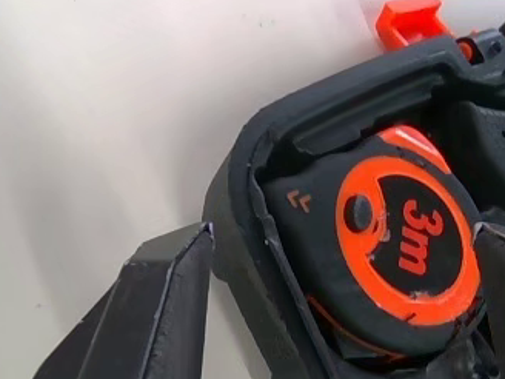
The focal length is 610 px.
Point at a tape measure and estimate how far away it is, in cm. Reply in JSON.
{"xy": [374, 222], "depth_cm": 15.1}
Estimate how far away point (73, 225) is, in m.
0.144
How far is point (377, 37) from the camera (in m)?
0.217
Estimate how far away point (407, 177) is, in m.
0.162
